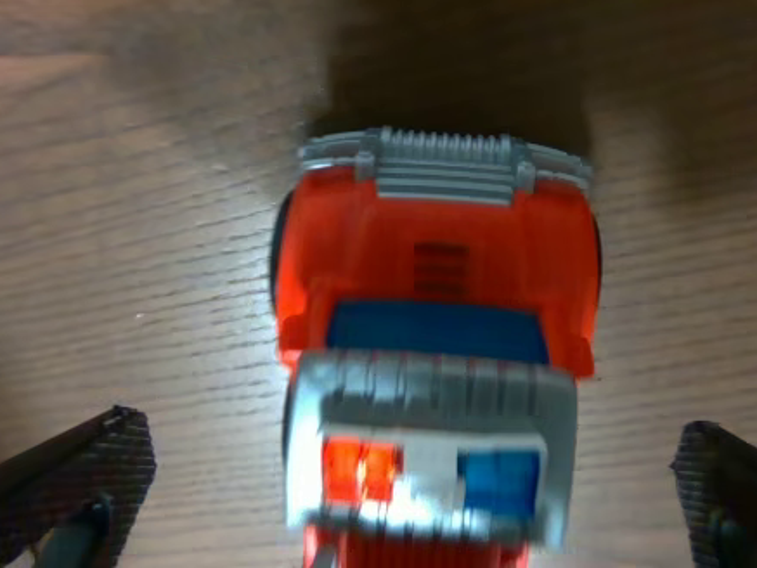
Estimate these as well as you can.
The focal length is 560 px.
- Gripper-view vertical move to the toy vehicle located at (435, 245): up
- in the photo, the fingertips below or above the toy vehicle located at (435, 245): below
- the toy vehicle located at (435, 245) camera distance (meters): 0.09
